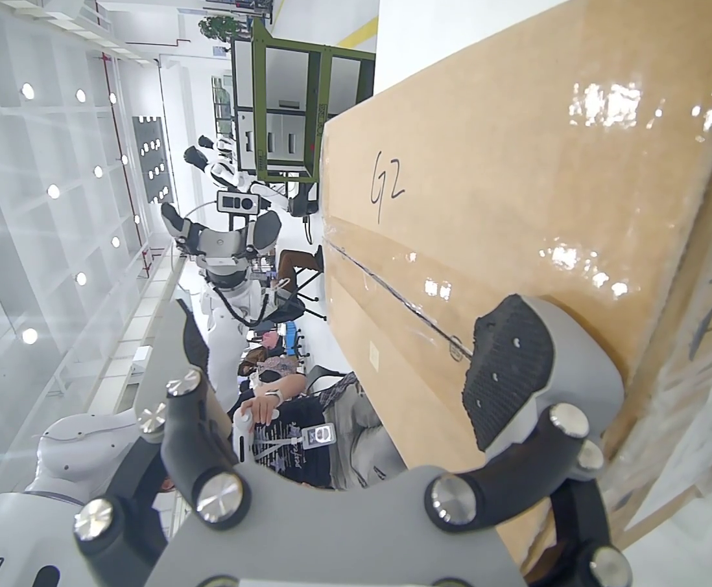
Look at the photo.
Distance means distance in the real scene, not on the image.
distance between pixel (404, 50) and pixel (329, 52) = 135.8cm.
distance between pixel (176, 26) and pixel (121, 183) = 302.0cm.
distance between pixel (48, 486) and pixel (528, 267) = 65.6cm.
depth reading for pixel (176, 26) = 499.8cm.
